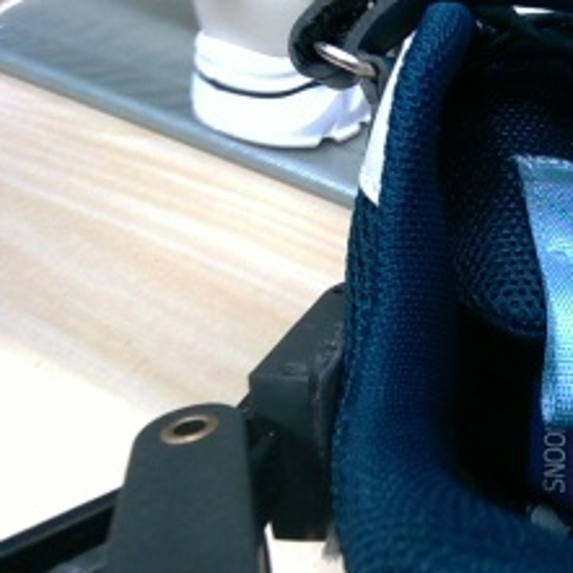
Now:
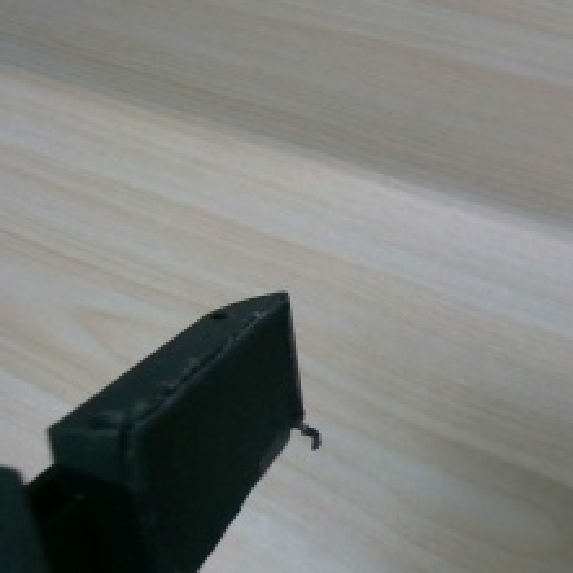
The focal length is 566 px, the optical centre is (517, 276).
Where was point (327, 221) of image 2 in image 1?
out of view
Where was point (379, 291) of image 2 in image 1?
out of view
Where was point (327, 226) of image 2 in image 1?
out of view
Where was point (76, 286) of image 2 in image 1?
out of view
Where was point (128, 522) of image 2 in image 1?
on the gripper
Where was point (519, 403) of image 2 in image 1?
out of view
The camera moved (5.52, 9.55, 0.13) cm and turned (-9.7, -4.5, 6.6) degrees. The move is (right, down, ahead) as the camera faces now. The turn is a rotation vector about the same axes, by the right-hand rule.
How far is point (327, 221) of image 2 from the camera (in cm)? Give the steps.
In image 1: out of view, so can't triangulate
Depth ≈ 17.2 cm
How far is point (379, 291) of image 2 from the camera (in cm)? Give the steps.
In image 1: out of view, so can't triangulate
Depth ≈ 16.1 cm
